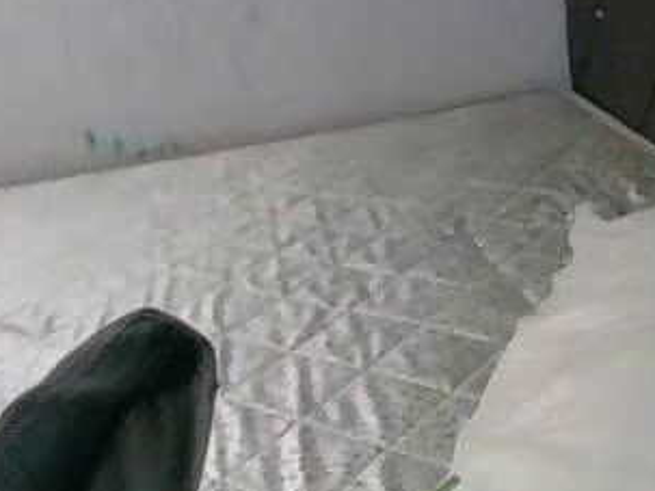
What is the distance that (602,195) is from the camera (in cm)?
113.5

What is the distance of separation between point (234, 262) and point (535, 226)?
1.243 feet

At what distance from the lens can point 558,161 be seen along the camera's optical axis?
1267mm

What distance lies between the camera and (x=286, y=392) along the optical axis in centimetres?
84.1

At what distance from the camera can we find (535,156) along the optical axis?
129.0 centimetres

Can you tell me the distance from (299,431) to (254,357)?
0.481 feet

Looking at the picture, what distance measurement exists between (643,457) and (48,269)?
36.65 inches

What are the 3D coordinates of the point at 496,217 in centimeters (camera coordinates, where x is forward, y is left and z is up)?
(112.6, -21.7, 3.5)

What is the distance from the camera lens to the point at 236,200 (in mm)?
1332

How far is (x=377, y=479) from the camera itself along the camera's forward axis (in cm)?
70.3

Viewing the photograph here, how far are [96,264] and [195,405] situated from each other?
1141 mm

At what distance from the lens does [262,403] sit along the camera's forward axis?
0.83 metres

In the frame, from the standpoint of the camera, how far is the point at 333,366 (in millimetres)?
871

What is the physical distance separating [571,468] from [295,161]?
1.03 meters

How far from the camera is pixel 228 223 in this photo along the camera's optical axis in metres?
1.26

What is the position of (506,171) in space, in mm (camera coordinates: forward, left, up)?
(1256, -257, 104)

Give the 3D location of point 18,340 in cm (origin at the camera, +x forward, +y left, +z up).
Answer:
(104.0, 34.6, -11.0)
